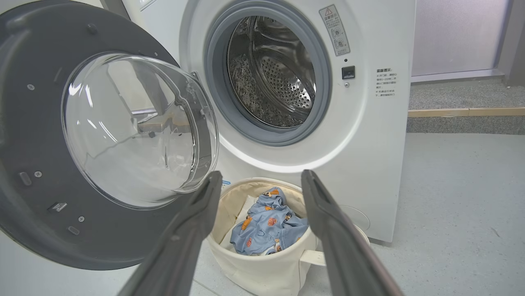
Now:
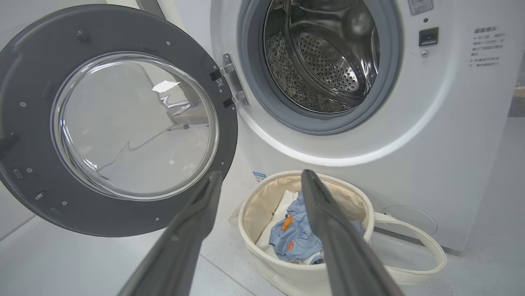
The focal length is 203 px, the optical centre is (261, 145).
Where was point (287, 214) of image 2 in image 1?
[247, 216]
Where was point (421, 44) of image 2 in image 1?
[343, 77]
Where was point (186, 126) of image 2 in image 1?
[152, 135]
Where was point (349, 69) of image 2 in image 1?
[304, 90]
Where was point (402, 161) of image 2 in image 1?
[338, 167]
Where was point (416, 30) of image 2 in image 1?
[339, 67]
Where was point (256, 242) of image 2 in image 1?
[219, 243]
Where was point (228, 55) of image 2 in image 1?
[195, 72]
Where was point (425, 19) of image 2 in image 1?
[345, 60]
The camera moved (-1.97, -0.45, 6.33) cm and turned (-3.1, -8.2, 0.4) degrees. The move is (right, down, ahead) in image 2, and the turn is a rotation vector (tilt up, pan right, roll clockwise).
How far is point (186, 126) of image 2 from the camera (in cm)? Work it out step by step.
Same point in image 1: (152, 135)
Lens distortion: small
With the camera's turn undone = (152, 135) rotated by (3.1, 8.2, -0.4) degrees = (187, 126)
Parallax in x = 187 - 186 = 1 px, too small to triangulate
Depth by eye ≈ 45.0 cm
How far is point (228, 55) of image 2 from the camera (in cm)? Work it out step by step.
Same point in image 1: (195, 72)
Lens distortion: small
With the camera's turn undone = (195, 72) rotated by (3.1, 8.2, -0.4) degrees = (224, 63)
Parallax in y = 63 - 55 = 8 px, too small to triangulate
Depth by eye ≈ 47.9 cm
